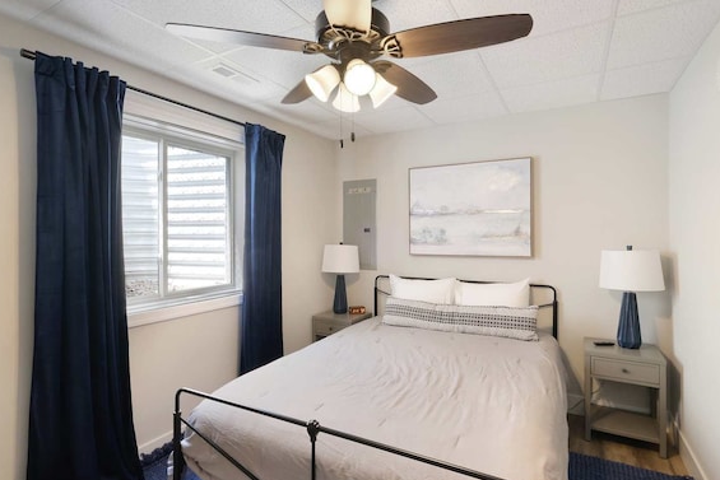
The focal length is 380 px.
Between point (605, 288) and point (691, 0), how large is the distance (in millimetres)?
1747

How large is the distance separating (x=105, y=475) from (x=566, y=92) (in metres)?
3.78

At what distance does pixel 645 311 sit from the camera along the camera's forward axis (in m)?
2.70

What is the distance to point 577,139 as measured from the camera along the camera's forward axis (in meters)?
2.98

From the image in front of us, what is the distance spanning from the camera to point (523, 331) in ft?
8.89

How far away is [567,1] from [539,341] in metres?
2.09

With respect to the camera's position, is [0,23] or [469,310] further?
[469,310]

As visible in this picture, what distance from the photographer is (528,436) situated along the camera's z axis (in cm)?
141

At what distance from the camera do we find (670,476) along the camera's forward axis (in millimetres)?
2085

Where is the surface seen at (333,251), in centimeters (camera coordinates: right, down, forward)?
(-25, 12, 366)

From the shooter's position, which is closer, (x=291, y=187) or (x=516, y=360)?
(x=516, y=360)

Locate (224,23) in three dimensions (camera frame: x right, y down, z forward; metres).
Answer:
(-0.67, -1.07, 1.94)

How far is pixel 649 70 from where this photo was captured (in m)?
2.33

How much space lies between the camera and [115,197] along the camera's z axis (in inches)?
87.4

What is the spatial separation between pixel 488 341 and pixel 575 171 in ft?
5.14

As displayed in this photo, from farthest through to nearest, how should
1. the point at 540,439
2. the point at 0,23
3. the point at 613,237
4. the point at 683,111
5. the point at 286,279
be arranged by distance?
1. the point at 286,279
2. the point at 613,237
3. the point at 683,111
4. the point at 0,23
5. the point at 540,439

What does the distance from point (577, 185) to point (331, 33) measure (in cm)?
242

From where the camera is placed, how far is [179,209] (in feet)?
9.18

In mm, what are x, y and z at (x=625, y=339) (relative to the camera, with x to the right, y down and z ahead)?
(1878, 705, 2558)

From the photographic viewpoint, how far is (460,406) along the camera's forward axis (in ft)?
5.49

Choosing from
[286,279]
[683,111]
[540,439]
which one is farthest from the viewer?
[286,279]

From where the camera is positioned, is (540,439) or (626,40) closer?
(540,439)

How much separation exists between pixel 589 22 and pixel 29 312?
3131 millimetres
